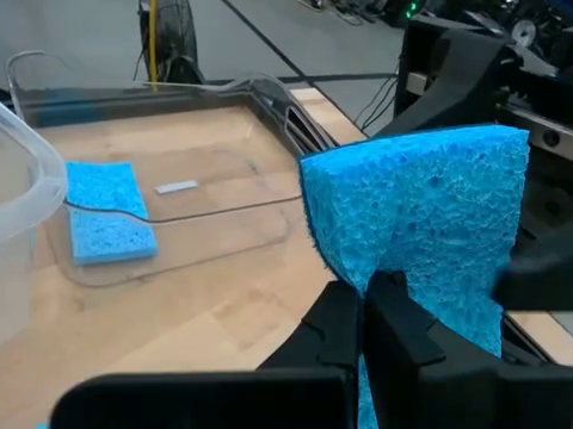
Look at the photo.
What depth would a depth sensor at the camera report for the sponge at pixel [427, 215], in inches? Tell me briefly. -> Around 3.8 inches.
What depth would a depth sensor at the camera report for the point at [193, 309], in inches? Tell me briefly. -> Around 13.3 inches.
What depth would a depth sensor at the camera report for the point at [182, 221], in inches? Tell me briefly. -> Around 15.6 inches.
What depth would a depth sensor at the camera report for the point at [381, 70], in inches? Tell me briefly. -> Around 137.4 inches.
